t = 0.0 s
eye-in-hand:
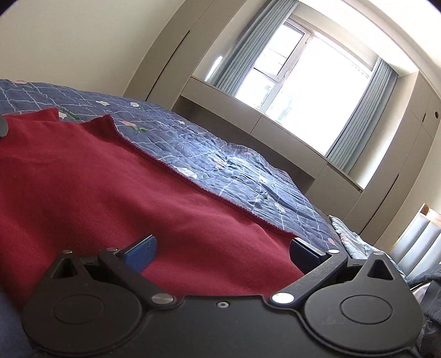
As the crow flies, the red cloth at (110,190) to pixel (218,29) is 191.0cm.
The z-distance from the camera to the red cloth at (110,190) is 16.7cm.
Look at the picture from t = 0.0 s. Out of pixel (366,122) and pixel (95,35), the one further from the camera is pixel (366,122).
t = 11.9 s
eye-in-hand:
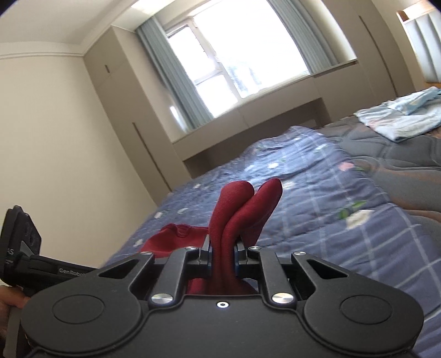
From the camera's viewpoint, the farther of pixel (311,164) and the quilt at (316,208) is pixel (311,164).
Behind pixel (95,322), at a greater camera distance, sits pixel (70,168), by 132.5cm.
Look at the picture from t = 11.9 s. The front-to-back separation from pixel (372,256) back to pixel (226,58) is 181.9cm.
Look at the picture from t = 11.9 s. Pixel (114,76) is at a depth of 170.6cm.
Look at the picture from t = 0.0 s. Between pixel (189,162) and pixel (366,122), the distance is 226.8cm.
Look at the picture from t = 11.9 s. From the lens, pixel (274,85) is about 197.9cm away.
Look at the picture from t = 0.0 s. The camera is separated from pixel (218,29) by 143.4cm.
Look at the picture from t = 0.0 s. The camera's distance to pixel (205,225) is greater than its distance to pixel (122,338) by 15.1cm.
